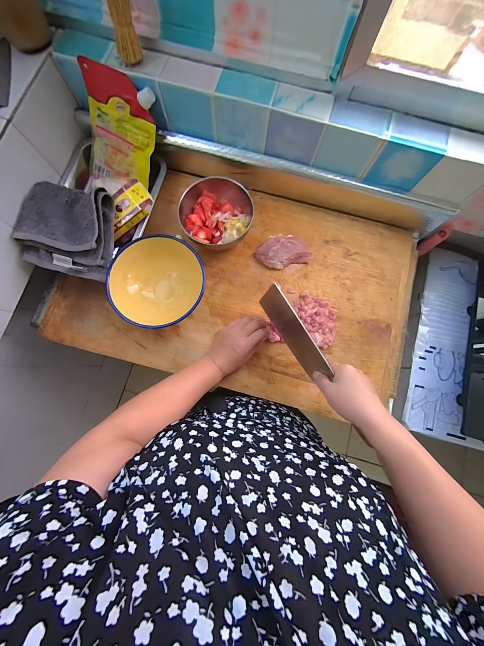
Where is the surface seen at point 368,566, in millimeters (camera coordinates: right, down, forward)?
(97, 185, 182)

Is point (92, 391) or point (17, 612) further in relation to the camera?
point (92, 391)

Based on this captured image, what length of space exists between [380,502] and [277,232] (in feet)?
1.602

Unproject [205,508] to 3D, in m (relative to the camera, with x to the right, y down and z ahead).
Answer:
(-0.030, 0.149, 0.192)

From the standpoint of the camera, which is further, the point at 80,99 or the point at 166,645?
the point at 80,99

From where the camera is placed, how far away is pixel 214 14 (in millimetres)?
373

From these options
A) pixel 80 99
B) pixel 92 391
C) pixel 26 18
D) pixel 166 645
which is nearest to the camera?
pixel 166 645

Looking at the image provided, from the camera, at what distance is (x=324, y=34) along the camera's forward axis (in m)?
0.365

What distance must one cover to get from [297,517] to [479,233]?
69.5cm

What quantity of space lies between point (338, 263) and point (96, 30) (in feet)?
1.994

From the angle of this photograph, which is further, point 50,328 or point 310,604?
point 50,328

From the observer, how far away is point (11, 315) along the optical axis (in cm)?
47.8

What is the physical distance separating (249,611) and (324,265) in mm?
515

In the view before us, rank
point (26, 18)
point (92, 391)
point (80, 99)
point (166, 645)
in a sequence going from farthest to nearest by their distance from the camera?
point (92, 391) > point (80, 99) > point (26, 18) > point (166, 645)

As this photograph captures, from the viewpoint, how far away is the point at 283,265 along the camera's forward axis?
0.511 m

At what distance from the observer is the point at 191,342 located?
0.493 m

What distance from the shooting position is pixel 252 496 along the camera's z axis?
207 millimetres

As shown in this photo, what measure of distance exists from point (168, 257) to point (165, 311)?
109 mm

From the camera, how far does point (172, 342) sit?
1.617 ft

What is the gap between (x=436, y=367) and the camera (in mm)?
616

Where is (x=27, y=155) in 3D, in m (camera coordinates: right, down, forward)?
(-0.380, -0.296, 0.424)

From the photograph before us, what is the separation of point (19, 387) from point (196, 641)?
2.541 feet

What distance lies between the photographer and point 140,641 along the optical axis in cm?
12.8
